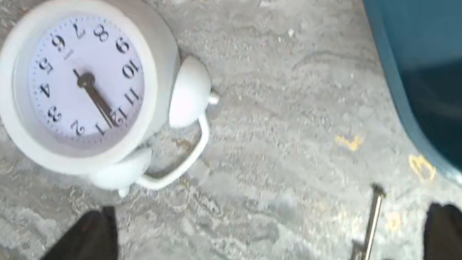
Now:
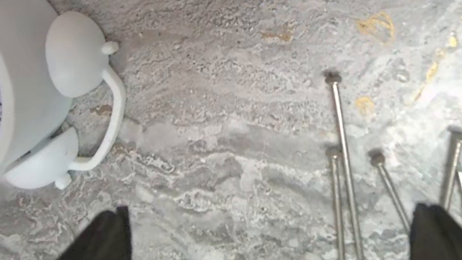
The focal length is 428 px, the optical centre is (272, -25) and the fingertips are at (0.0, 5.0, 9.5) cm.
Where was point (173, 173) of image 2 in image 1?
[220, 217]
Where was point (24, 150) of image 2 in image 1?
[122, 157]
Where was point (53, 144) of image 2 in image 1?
[137, 158]
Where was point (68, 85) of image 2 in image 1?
[176, 117]
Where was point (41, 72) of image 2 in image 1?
[165, 100]
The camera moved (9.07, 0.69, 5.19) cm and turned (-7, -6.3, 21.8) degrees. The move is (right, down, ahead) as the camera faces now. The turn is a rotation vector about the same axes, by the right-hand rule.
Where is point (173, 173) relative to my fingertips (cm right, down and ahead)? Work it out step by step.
In image 1: (220, 217)
Lens distortion: small
Without the rotation = (220, 217) rotated by (7, 6.3, -21.8) degrees = (347, 147)
Disparity in x = 347 - 173 = 174 px
Pixels from centre = 347 - 272 = 75 px
Depth = (focal length * move right - pixels from centre * move ahead) / disparity = (428 * 9.07 - 75 * 5.19) / 174 = (3881.96 - 389.25) / 174 = 3492.71 / 174 = 20.1 cm
Right of the camera ~ -4.6 cm
Down from the camera ~ 8.7 cm
Offset = (right, down, depth) - fingertips = (-4.6, 8.7, 20.1) - (0.0, 5.0, 9.5) = (-4.6, 3.7, 10.6) cm
Would closing now pinch that exact spot? no
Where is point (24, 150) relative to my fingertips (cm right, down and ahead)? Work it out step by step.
In image 1: (122, 157)
Lens distortion: small
Without the rotation = (122, 157) rotated by (7, 6.3, -21.8) degrees = (240, 126)
Disparity in x = 240 - 24 = 216 px
Pixels from centre = 240 - 272 = -32 px
Depth = (focal length * move right - pixels from centre * move ahead) / disparity = (428 * 9.07 - (-32) * 5.19) / 216 = (3881.96 - (-166.08)) / 216 = 4048.04 / 216 = 18.7 cm
Right of the camera ~ -10.8 cm
Down from the camera ~ 7.2 cm
Offset = (right, down, depth) - fingertips = (-10.8, 7.2, 18.7) - (0.0, 5.0, 9.5) = (-10.8, 2.2, 9.2) cm
Would closing now pinch that exact spot? no
